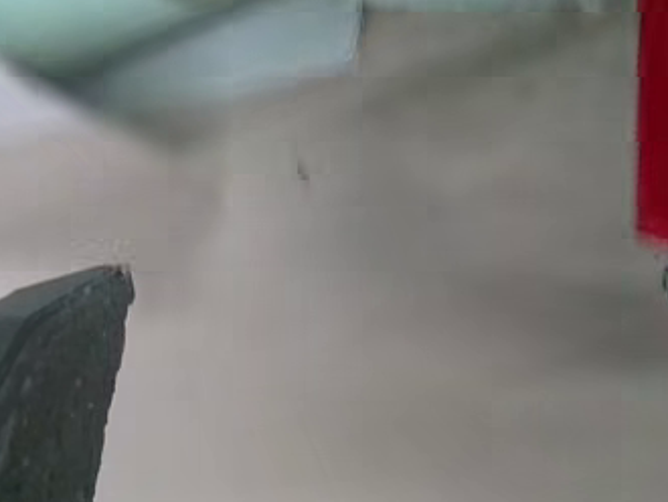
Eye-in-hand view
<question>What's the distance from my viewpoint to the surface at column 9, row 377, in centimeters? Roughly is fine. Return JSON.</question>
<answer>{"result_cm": 7}</answer>
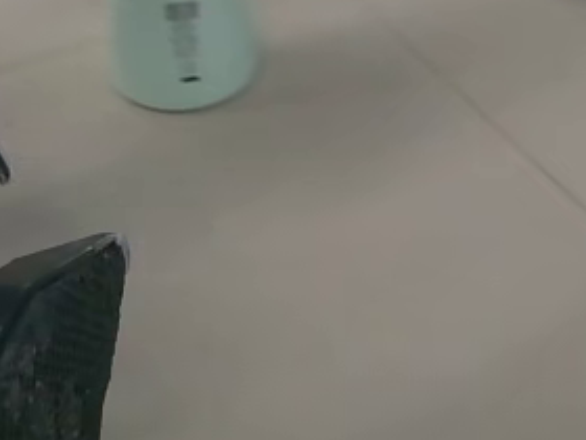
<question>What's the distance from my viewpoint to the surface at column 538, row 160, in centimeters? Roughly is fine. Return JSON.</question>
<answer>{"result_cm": 39}</answer>
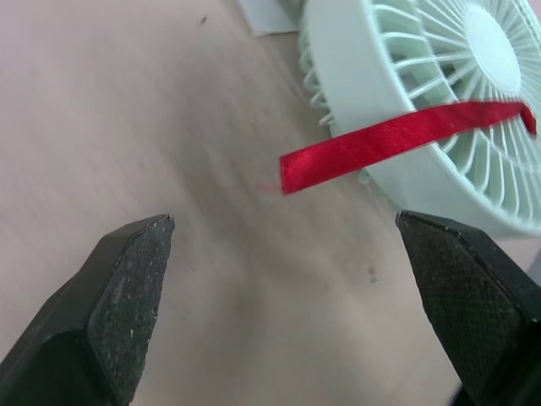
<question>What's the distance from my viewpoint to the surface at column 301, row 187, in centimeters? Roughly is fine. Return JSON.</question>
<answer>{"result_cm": 9}</answer>
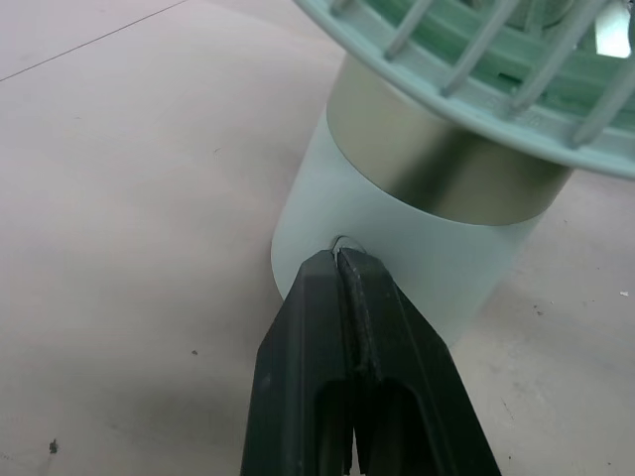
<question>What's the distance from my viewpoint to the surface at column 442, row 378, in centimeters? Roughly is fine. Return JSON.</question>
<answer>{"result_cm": 6}</answer>
